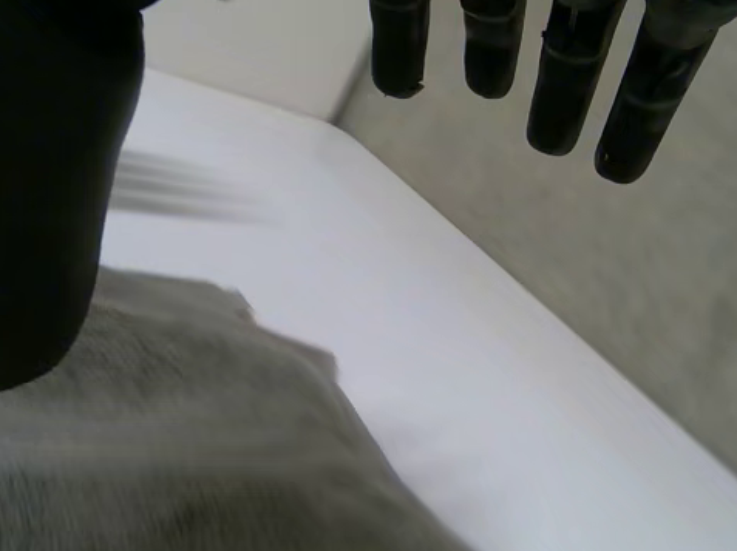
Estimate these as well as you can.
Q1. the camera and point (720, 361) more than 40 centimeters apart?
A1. Yes.

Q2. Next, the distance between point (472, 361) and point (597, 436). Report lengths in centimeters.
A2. 12.2

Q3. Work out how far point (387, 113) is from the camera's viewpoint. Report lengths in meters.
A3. 0.847

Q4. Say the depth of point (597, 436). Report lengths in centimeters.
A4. 50.6

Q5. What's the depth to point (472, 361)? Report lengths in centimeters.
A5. 52.0

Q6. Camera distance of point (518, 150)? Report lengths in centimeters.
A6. 71.3

